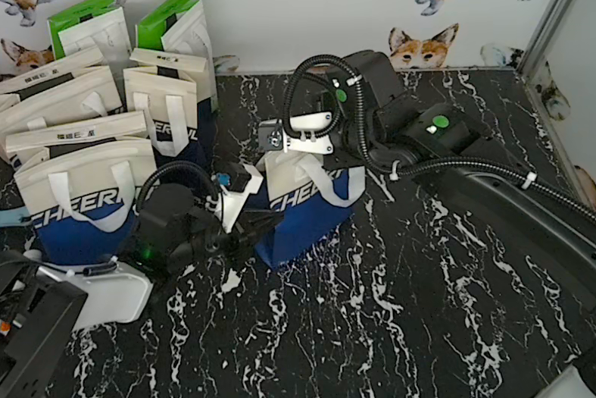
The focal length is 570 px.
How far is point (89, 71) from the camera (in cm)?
87.4
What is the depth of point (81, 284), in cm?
53.5
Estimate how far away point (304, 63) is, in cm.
61.0
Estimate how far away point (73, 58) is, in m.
0.894
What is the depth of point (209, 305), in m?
0.912
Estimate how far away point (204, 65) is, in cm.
86.5
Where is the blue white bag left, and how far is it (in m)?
(85, 88), 0.881 m
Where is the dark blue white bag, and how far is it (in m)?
(160, 88), 0.867 m
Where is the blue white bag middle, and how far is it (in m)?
(80, 186), 0.824 m
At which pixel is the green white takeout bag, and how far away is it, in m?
(98, 26), 0.965 m
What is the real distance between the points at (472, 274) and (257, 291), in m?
0.360
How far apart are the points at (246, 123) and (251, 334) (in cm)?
42.9
